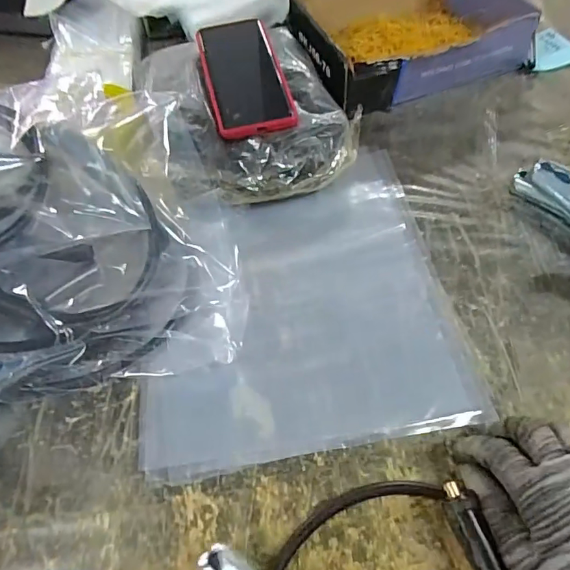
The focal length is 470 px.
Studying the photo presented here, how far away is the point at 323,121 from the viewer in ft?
1.543

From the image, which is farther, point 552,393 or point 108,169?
point 108,169

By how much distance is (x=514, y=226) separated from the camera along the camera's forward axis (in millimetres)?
457

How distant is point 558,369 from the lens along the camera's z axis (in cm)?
37.2

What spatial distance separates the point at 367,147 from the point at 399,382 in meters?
0.268

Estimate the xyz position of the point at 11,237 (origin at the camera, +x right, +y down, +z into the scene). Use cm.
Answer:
(-23.2, -4.0, 39.8)

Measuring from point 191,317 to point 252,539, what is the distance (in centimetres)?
18.1

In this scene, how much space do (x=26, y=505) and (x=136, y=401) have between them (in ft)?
0.330

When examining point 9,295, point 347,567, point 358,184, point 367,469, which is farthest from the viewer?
point 358,184

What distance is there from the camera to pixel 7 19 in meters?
0.625

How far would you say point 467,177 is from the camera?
49.1 cm

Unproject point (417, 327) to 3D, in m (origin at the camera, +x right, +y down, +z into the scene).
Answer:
(0.112, 0.036, 0.398)

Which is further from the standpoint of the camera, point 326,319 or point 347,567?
point 326,319

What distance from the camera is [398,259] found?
433mm

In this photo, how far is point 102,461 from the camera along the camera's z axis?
1.155 feet

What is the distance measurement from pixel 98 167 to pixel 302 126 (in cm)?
19.6

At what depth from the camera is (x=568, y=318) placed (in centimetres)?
39.5

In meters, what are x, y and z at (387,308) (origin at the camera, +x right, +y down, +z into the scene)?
(0.090, 0.021, 0.409)

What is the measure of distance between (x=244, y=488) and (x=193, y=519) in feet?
0.130

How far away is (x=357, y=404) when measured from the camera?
366 mm

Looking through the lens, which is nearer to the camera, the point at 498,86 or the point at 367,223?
the point at 367,223

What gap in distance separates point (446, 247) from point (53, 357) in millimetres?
357

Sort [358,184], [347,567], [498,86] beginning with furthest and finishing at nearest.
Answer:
1. [498,86]
2. [358,184]
3. [347,567]
